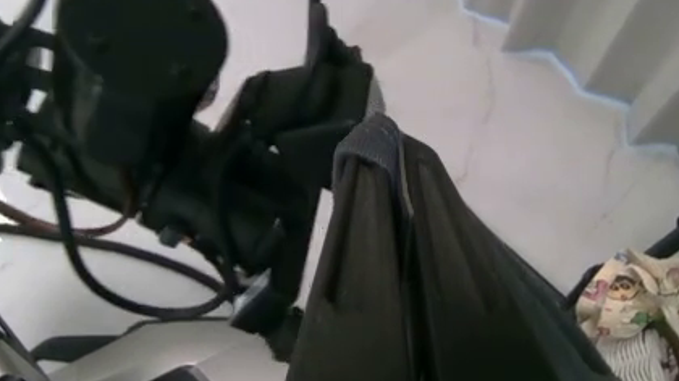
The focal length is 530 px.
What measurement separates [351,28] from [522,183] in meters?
0.63

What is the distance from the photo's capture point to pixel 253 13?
144.7 centimetres

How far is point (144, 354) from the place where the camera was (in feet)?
2.39

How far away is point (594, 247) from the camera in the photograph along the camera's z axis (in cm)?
116.2

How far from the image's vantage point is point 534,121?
1.34 metres

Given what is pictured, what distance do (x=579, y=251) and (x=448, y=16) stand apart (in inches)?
30.39

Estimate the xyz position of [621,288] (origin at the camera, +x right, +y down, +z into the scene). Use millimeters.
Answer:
(319, 111, 591)

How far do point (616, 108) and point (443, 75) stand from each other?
0.47 metres

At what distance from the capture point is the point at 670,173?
4.224 feet

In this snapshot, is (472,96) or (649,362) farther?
(472,96)

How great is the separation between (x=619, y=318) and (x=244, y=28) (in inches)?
45.88

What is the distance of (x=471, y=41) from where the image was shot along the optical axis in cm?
147.0

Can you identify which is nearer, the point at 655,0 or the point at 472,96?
the point at 655,0

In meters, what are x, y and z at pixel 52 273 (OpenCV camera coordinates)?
(-0.547, 0.158, 1.000)

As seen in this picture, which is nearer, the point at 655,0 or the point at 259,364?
the point at 259,364

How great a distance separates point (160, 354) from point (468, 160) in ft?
2.69

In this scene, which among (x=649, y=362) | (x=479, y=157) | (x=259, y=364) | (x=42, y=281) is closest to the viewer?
(x=649, y=362)

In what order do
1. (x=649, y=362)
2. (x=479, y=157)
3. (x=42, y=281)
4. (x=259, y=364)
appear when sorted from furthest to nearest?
1. (x=479, y=157)
2. (x=42, y=281)
3. (x=259, y=364)
4. (x=649, y=362)

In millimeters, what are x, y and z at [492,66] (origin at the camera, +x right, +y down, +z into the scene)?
(421, -343, 1423)

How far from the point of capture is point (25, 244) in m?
1.02

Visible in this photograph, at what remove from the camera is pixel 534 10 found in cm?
135.0

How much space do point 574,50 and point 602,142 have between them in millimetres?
263

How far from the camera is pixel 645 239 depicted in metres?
1.18
